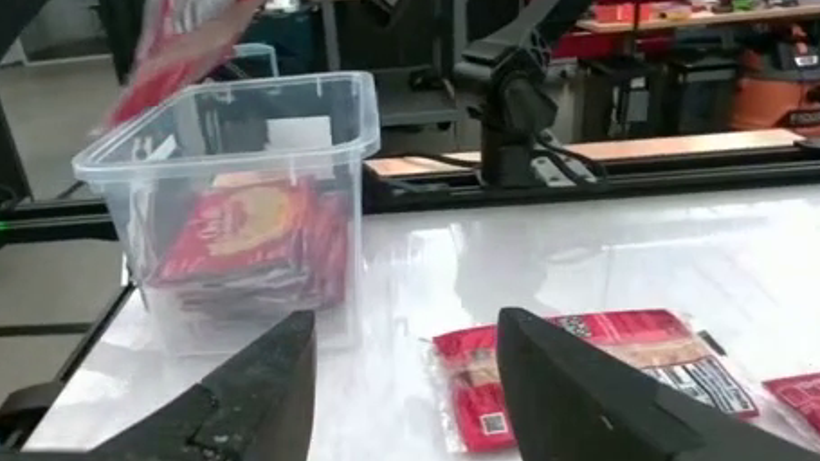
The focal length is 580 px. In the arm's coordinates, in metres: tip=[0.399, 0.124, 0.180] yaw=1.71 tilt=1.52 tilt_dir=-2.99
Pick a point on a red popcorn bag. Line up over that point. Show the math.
Red popcorn bag: at (190, 8)
Spot straight below the gripper: below the picture
Offset right in the picture ≈ -0.110 m
Offset up in the picture ≈ 0.317 m
Picture right, in the arm's axes = (cos(yaw), sin(yaw)) = (cos(1.71), sin(1.71)) = (-0.139, 0.990)
Picture up, in the arm's axes = (-sin(yaw), cos(yaw)) = (-0.990, -0.139)
Move = offset right × picture right + offset up × picture up = -0.110 × (-0.139, 0.990) + 0.317 × (-0.990, -0.139) = (-0.299, -0.153) m
Goal = tip + move = (0.399, 0.124) + (-0.299, -0.153) = (0.100, -0.029) m
Distance to move = √((-0.299)² + (-0.153)²) = 0.336 m
Lined up already (within 0.02 m)? 0.336 ≥ 0.02, so no
